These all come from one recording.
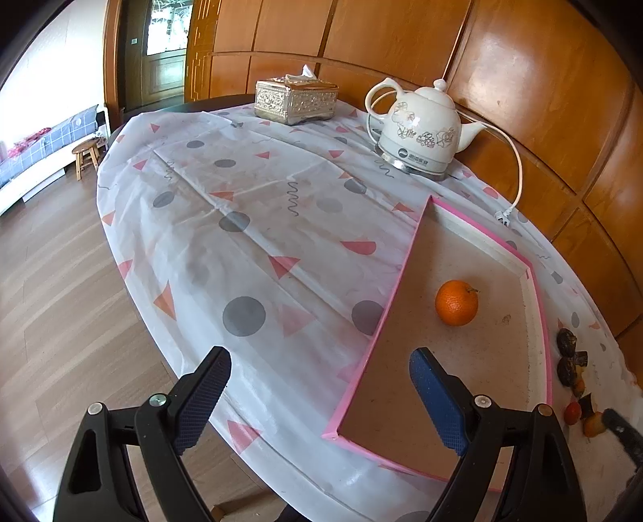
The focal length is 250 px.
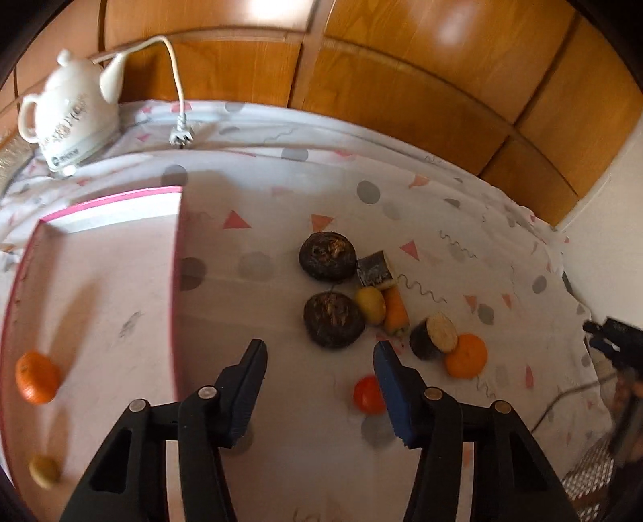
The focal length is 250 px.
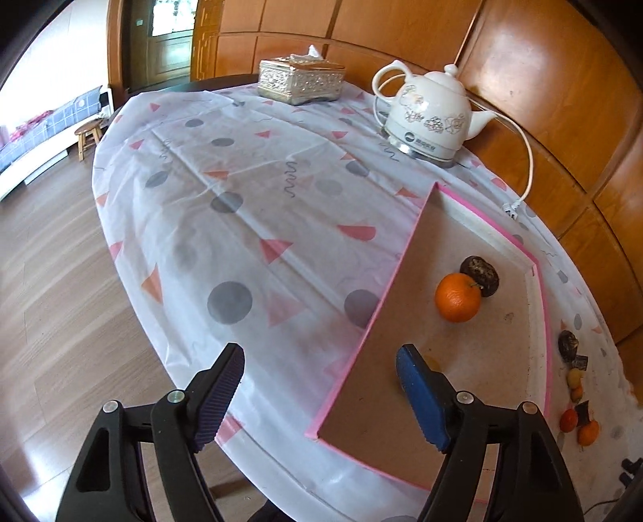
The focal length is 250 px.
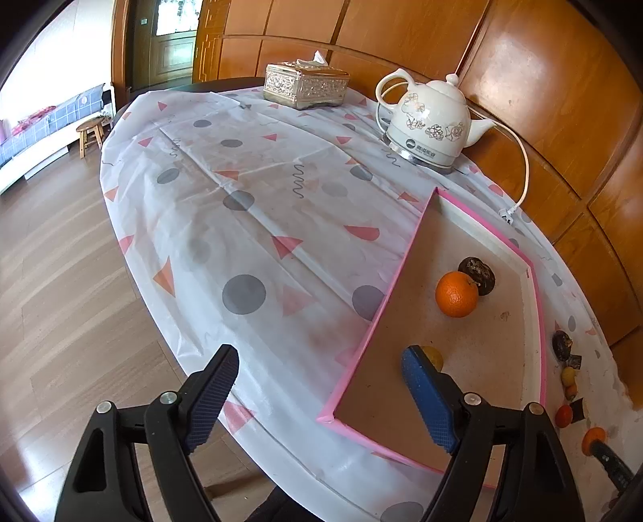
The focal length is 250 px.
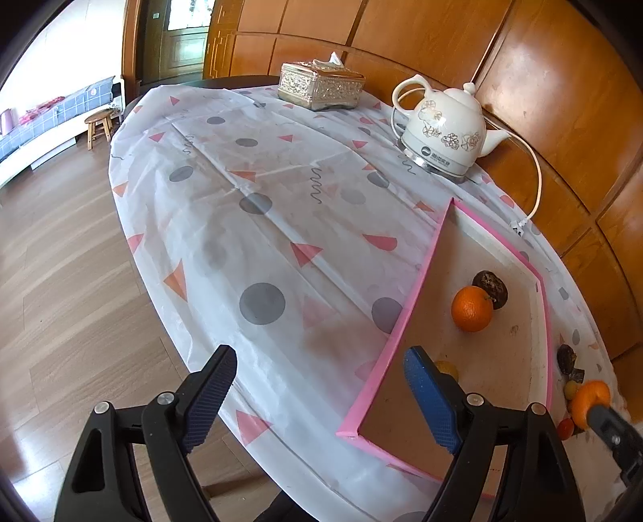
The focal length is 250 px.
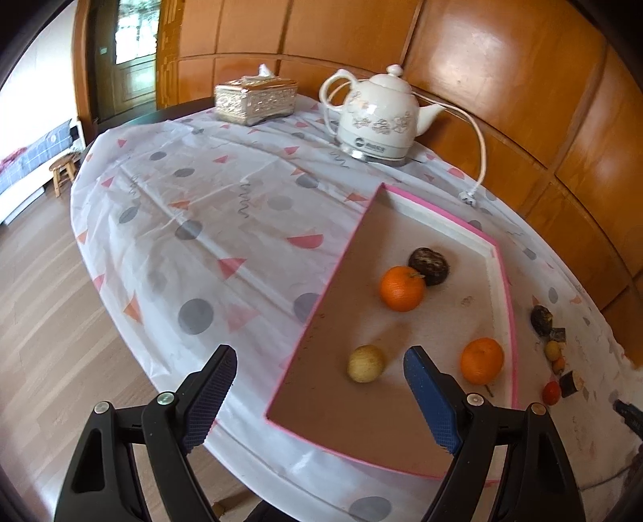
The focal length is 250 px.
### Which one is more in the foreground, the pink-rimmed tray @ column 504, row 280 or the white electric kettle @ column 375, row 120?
The pink-rimmed tray.

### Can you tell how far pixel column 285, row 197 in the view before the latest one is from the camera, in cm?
About 23.6 centimetres.

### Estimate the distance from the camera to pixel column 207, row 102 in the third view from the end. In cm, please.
About 39.1 centimetres.

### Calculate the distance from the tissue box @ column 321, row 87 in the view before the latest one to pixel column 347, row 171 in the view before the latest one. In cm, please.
About 27.6 centimetres.

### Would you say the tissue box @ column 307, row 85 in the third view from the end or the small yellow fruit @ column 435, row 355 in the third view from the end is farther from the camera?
The tissue box.

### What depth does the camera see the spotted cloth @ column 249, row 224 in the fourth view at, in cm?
About 20.7 centimetres.

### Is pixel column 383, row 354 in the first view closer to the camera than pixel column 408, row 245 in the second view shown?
Yes.

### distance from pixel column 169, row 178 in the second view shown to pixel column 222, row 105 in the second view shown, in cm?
About 18.4 centimetres.

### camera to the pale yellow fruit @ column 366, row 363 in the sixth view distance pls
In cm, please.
About 15.7 centimetres.

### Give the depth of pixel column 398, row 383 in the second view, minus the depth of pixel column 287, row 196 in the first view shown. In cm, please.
-19.8 centimetres.

